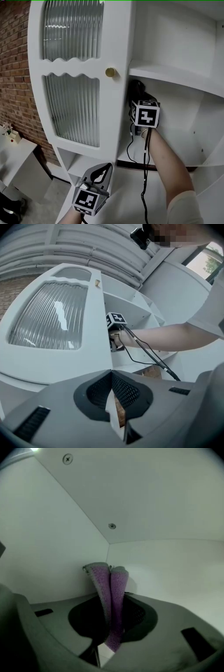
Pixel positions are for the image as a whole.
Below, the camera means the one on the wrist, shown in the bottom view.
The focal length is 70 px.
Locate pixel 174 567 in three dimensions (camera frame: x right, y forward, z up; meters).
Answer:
(0.122, 0.099, -0.015)

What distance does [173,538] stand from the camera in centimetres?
11.3

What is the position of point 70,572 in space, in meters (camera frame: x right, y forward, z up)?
(-0.059, 0.084, -0.018)

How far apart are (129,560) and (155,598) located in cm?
9.2

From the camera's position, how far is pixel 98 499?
0.077 meters

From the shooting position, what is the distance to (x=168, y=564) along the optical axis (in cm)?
10.6

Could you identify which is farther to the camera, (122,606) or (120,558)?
(120,558)

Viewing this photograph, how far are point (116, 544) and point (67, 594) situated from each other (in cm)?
15.3

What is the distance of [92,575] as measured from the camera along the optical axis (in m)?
0.079

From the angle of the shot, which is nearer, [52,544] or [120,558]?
[52,544]

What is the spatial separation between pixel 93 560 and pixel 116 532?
0.263ft

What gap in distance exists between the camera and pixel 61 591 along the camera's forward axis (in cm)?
6.9

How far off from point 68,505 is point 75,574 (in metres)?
0.107

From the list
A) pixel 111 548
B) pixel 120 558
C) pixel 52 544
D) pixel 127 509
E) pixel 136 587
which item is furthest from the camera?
pixel 111 548

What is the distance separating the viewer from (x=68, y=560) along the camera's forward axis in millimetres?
83

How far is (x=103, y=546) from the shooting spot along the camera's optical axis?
163mm

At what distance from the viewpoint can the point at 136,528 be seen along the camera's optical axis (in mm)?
120

